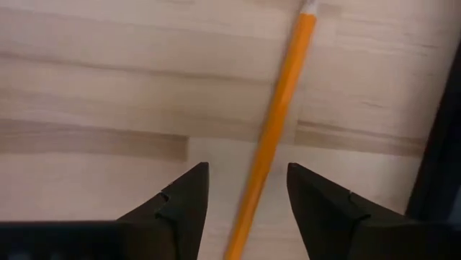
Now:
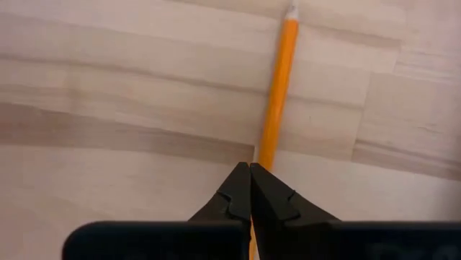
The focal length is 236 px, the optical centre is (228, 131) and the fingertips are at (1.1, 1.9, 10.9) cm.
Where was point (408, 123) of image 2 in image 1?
[351, 100]
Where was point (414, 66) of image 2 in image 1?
[356, 35]
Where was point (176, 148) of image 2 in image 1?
[111, 146]
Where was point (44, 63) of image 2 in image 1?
out of view
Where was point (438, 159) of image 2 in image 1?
[382, 135]
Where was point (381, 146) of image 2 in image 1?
[323, 126]
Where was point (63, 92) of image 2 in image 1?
out of view
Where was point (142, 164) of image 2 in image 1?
[78, 165]
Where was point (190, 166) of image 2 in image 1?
[127, 164]
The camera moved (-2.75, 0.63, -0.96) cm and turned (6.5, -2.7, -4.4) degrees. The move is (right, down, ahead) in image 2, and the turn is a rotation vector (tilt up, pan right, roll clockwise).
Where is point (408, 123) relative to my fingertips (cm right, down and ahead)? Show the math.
Match in image 1: (351, 100)
Lens distortion: small
With the camera's turn undone = (351, 100) rotated by (-6.5, 2.7, 4.4) degrees = (366, 137)
Parallax in x = 366 − 408 = -42 px
Pixels from centre = 366 − 228 = 138 px
Depth = (focal length × move right − pixels from centre × move ahead) / parallax = (236 × (-2.75) − 138 × (-0.96)) / (-42) = (-649 − (-132.48)) / (-42) = -516.52 / (-42) = 12.3 cm
Right of the camera = (x − centre x) × depth / focal length = (408 − 228) × 12.3 / 236 = 9.4 cm
Down from the camera = (y − centre y) × depth / focal length = (123 − 131) × 12.3 / 236 = -0.4 cm
Offset = (right, down, depth) − fingertips = (9.4, -0.4, 12.3) − (1.1, 1.9, 10.9) = (8.3, -2.3, 1.4) cm
Between the fingers? no
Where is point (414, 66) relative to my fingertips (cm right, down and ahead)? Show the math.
Match in image 1: (356, 35)
Lens distortion: small
With the camera's turn undone = (356, 35) rotated by (-6.5, 2.7, 4.4) degrees = (372, 73)
Parallax in x = 372 − 414 = -42 px
Pixels from centre = 372 − 228 = 144 px
Depth = (focal length × move right − pixels from centre × move ahead) / parallax = (236 × (-2.75) − 144 × (-0.96)) / (-42) = (-649 − (-138.24)) / (-42) = -510.76 / (-42) = 12.2 cm
Right of the camera = (x − centre x) × depth / focal length = (414 − 228) × 12.2 / 236 = 9.6 cm
Down from the camera = (y − centre y) × depth / focal length = (66 − 131) × 12.2 / 236 = -3.4 cm
Offset = (right, down, depth) − fingertips = (9.6, -3.4, 12.2) − (1.1, 1.9, 10.9) = (8.5, -5.3, 1.3) cm
Between the fingers? no
